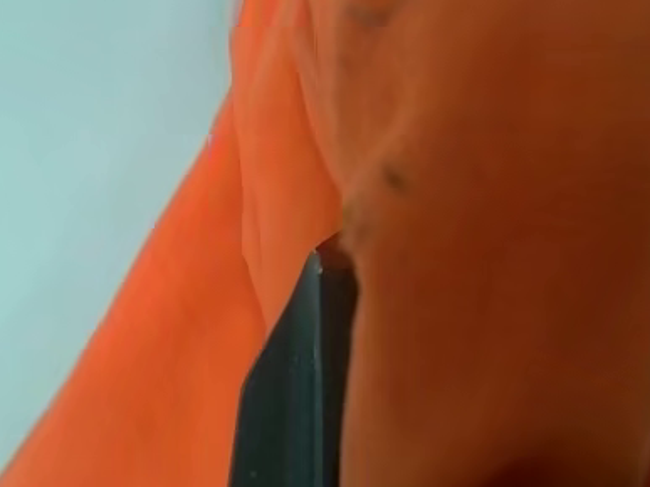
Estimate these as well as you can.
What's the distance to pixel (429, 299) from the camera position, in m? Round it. About 0.08 m
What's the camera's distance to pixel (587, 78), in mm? About 80 mm
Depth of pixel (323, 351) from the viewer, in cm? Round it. About 8 cm
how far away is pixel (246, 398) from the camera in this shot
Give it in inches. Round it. About 3 in
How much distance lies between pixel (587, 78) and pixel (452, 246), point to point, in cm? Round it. About 3 cm
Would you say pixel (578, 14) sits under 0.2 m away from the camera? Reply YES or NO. YES
